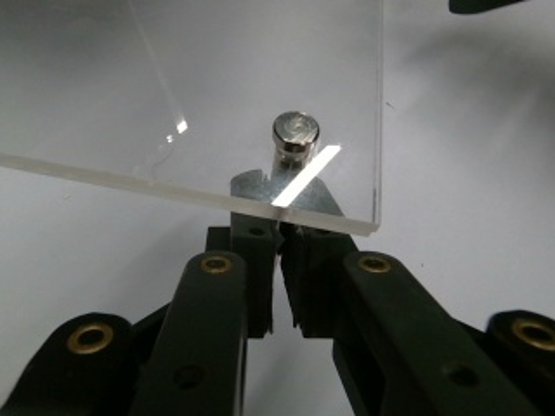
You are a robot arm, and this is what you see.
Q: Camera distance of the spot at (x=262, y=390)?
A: 0.110 m from the camera.
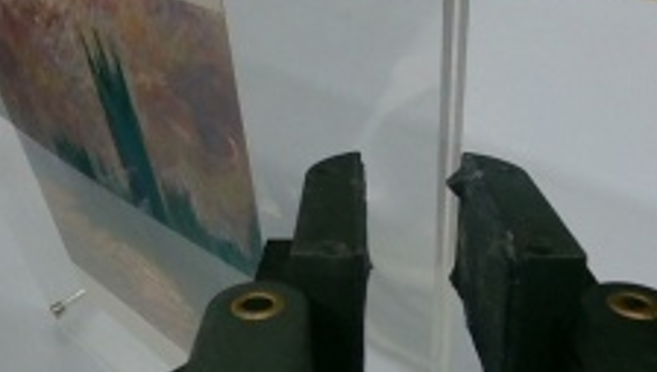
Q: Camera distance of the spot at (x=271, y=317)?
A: 0.068 m from the camera.
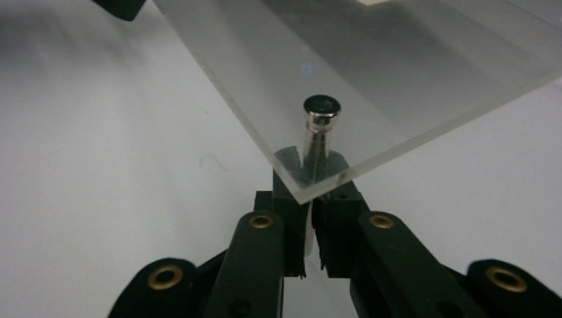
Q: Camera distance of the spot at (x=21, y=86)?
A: 0.163 m from the camera.
